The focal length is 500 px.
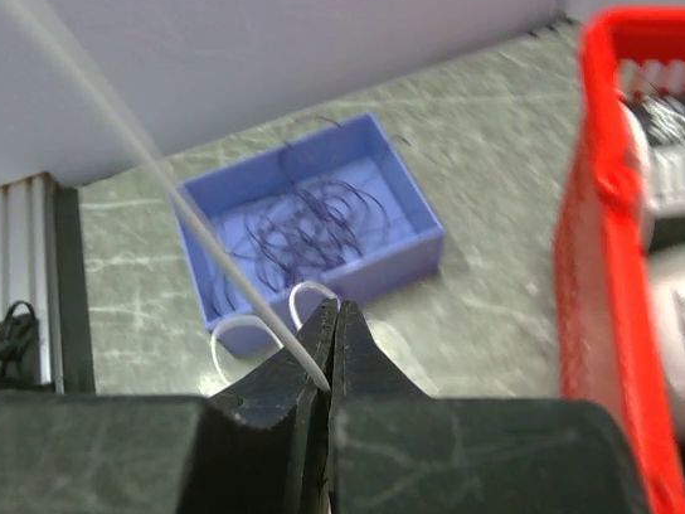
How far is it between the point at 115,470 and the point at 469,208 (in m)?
0.531

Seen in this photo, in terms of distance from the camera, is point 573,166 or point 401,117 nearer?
point 573,166

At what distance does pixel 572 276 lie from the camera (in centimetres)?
38.7

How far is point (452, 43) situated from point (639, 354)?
0.564 meters

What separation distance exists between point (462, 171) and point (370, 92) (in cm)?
17.3

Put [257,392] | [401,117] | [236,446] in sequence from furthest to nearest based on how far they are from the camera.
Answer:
[401,117] → [257,392] → [236,446]

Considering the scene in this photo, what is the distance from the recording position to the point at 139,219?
1.900 feet

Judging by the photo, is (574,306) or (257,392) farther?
(574,306)

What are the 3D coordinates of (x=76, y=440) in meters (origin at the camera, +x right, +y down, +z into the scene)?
(-0.017, 0.012, 0.033)

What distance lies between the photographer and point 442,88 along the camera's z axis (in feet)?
2.058

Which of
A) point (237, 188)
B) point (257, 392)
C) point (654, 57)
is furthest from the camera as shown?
point (237, 188)

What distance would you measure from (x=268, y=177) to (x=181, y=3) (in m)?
0.196

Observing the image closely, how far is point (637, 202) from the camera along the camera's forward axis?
0.250 metres

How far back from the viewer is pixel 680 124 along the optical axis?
0.868ft

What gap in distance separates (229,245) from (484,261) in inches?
10.65

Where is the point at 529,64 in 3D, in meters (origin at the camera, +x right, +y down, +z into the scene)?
(0.244, -0.250, 0.632)

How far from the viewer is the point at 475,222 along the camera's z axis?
1.728 ft

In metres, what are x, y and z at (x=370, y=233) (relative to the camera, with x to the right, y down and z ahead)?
(0.030, -0.025, 0.528)

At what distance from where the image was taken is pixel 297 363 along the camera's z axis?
0.095 metres

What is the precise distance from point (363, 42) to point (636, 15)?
0.368m

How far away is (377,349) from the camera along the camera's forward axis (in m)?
0.103

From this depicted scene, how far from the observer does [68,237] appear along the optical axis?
583 millimetres

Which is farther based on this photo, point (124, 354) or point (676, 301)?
point (124, 354)
